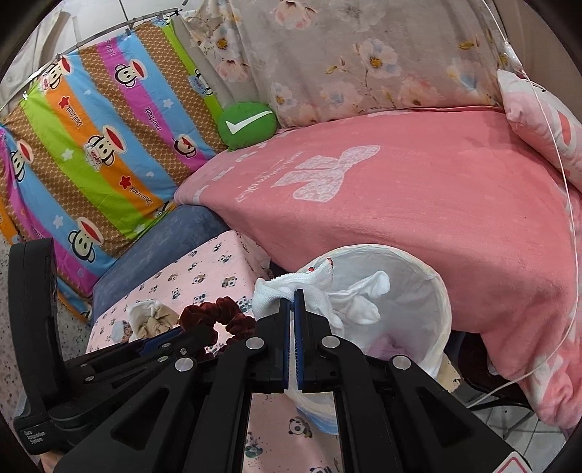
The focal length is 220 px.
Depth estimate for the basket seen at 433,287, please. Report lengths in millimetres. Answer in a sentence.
It's roughly 241 mm from the lens.
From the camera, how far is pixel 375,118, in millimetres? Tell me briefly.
Approximately 718 mm.
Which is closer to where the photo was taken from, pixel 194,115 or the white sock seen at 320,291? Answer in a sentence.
That's the white sock seen at 320,291.
